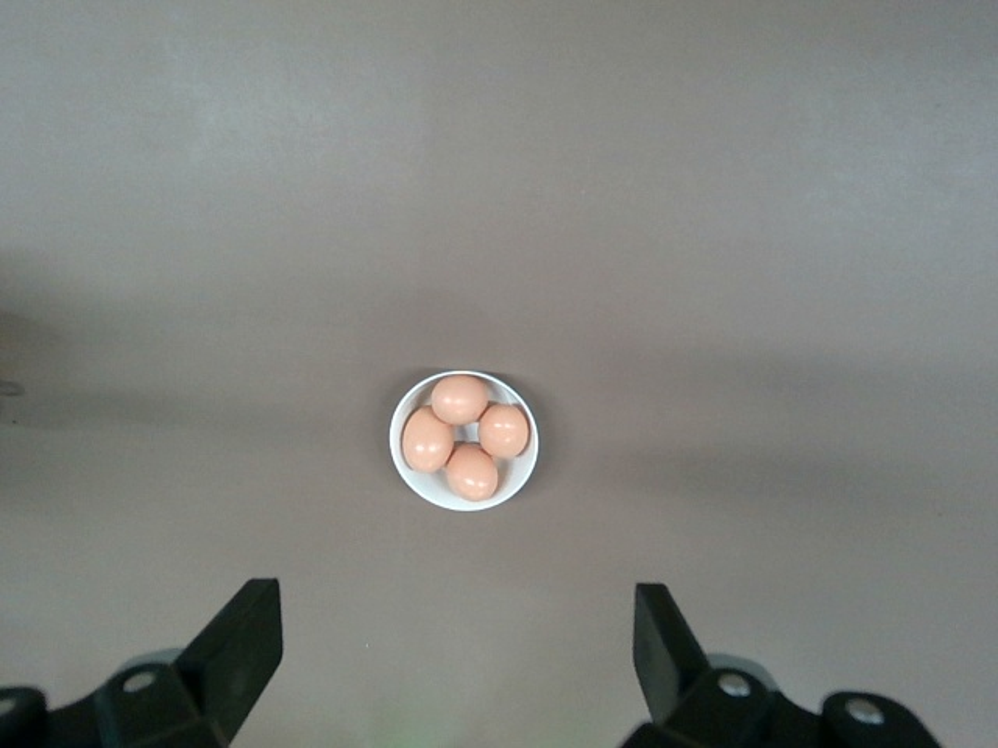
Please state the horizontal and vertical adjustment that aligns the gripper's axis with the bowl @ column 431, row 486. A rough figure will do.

left: 2 inches / down: 3 inches

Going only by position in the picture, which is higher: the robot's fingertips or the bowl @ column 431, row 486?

the bowl @ column 431, row 486

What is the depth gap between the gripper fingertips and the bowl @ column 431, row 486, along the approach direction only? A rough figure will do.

roughly 13 inches

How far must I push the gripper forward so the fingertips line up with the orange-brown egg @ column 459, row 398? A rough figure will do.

roughly 12 inches

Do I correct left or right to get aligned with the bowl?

left

